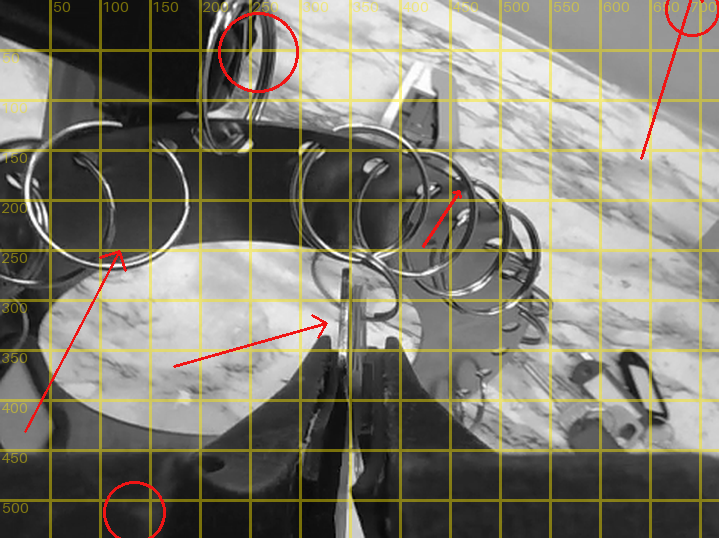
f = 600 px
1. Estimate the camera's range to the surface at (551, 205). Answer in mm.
That's 434 mm.
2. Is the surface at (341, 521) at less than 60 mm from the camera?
no
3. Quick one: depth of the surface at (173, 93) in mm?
The camera is 82 mm from the surface at (173, 93).
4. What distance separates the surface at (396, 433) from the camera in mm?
86 mm, roughly.
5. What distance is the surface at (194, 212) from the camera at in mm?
Roughly 99 mm from the viewpoint.
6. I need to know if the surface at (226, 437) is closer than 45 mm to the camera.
no
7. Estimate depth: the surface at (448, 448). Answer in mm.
Roughly 80 mm from the viewpoint.
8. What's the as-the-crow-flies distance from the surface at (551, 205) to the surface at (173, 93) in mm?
That's roughly 389 mm.
